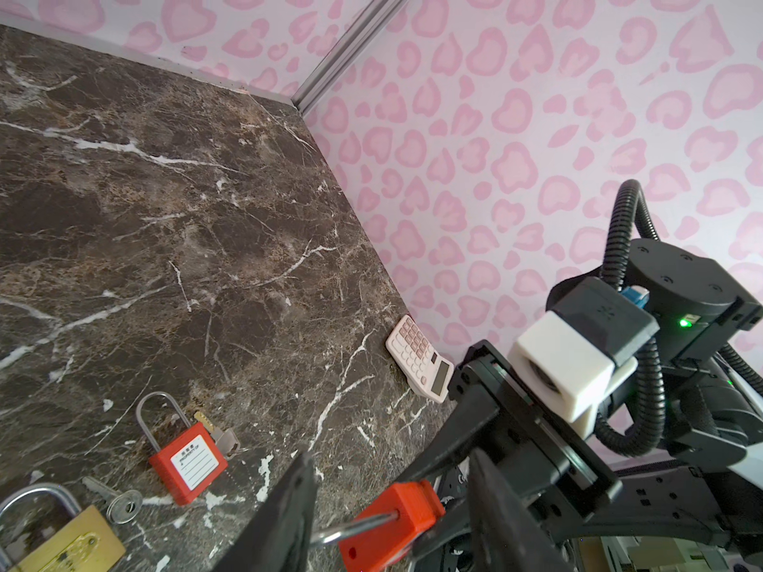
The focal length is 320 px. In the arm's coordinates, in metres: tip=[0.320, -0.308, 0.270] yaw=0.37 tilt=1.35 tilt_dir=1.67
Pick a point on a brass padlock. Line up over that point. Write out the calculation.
Brass padlock: at (85, 546)
Going straight down, the gripper lands at: (99, 550)
Offset right in the image ≈ -0.008 m
Offset up in the image ≈ 0.001 m
Image right, in the arm's axes = (cos(yaw), sin(yaw)) = (cos(0.37), sin(0.37)) = (0.932, 0.362)
Image up, in the arm's axes = (-sin(yaw), cos(yaw)) = (-0.362, 0.932)
Move = offset right × image right + offset up × image up = -0.008 × (0.932, 0.362) + 0.001 × (-0.362, 0.932) = (-0.008, -0.002) m
Target = tip + move = (0.320, -0.308) + (-0.008, -0.002) = (0.312, -0.310) m
Distance to move = √((-0.008)² + (-0.002)²) = 0.008 m
Lined up to begin with (within 0.02 m)? 0.008 < 0.02, so yes
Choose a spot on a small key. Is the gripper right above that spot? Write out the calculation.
Small key: at (123, 509)
Going straight down, the gripper lands at: (99, 550)
Offset right in the image ≈ 0.007 m
Offset up in the image ≈ 0.024 m
Image right, in the arm's axes = (cos(yaw), sin(yaw)) = (cos(0.37), sin(0.37)) = (0.932, 0.362)
Image up, in the arm's axes = (-sin(yaw), cos(yaw)) = (-0.362, 0.932)
Move = offset right × image right + offset up × image up = 0.007 × (0.932, 0.362) + 0.024 × (-0.362, 0.932) = (-0.002, 0.025) m
Target = tip + move = (0.320, -0.308) + (-0.002, 0.025) = (0.318, -0.283) m
Distance to move = √((-0.002)² + 0.025²) = 0.025 m
Lined up (within 0.02 m)? 0.025 ≥ 0.02, so no
